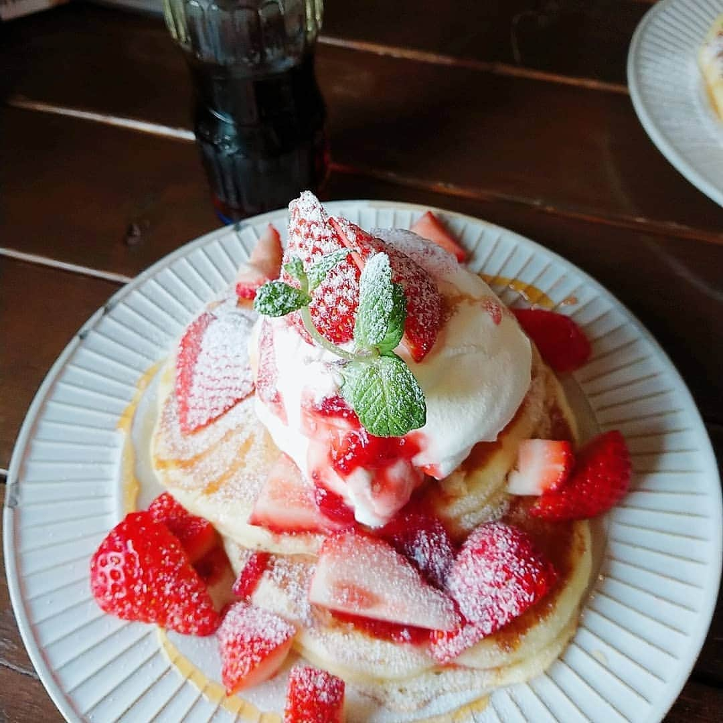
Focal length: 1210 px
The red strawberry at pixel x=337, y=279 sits 33.6 cm from the camera.
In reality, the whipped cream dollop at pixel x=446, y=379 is 8.0 cm wide.
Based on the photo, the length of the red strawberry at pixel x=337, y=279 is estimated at 4.3 cm.
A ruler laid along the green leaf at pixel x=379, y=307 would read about 2.5 cm.
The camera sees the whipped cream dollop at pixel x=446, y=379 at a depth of 35.6 cm.
